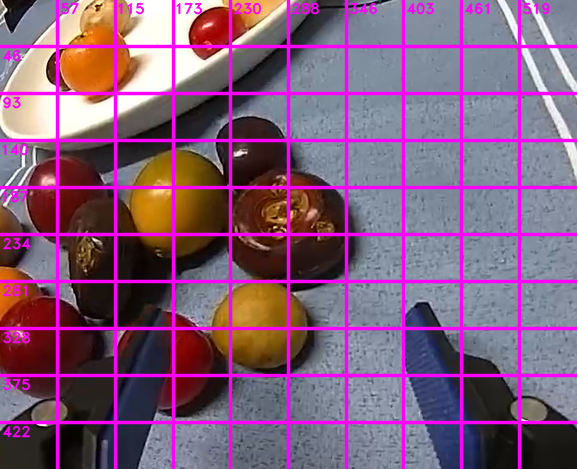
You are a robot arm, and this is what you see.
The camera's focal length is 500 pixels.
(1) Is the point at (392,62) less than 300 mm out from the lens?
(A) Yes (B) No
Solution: A
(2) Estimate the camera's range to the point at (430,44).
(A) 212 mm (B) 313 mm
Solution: A
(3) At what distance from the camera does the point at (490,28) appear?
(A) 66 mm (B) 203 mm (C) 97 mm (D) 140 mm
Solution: B
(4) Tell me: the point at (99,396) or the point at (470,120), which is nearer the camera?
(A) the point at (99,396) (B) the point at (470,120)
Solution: A
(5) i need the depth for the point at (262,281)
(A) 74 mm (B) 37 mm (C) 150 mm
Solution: C
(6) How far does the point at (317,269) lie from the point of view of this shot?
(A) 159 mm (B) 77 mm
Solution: A
